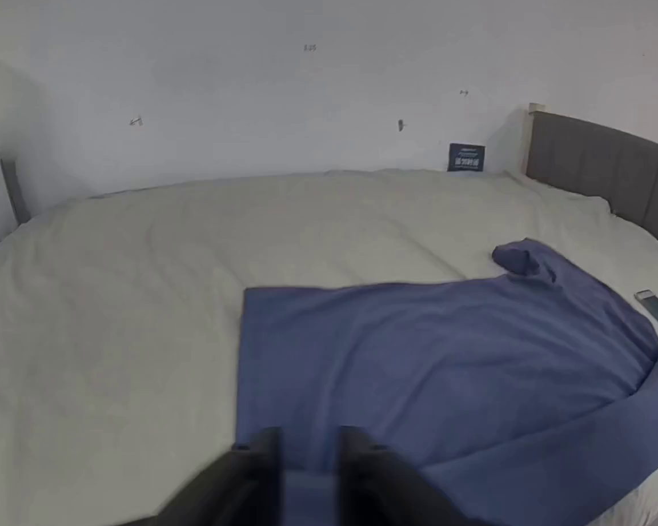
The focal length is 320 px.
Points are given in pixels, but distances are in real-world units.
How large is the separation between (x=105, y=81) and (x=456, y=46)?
4.348 feet

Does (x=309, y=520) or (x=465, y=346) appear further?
(x=465, y=346)

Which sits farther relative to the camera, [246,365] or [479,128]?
[479,128]

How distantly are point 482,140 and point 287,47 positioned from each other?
862mm

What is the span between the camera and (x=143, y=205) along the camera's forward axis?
828 mm

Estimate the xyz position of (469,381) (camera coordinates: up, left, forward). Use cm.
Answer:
(-12.6, -15.6, 32.0)

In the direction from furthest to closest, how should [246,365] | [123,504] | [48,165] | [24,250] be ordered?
[48,165] > [24,250] > [246,365] > [123,504]

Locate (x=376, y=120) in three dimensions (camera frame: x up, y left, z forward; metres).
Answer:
(0.534, -0.183, 1.148)

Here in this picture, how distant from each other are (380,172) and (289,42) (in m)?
0.57

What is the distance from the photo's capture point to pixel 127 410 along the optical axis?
269 mm

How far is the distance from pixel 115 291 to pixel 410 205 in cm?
67.5

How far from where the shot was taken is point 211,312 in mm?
412

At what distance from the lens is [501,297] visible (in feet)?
1.49

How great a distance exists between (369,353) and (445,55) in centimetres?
122.2

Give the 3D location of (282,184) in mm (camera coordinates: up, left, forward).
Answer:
(241, 140, 972)

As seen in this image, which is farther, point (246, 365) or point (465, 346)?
point (465, 346)

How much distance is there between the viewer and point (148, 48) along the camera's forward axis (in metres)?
0.87

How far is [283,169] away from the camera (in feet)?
3.83

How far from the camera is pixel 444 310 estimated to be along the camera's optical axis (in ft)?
1.41

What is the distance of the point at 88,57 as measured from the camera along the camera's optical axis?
0.82 m

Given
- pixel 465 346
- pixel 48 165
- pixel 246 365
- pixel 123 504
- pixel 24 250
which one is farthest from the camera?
pixel 48 165

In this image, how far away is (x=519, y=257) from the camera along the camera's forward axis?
20.57 inches

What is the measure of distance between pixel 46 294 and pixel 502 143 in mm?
1615
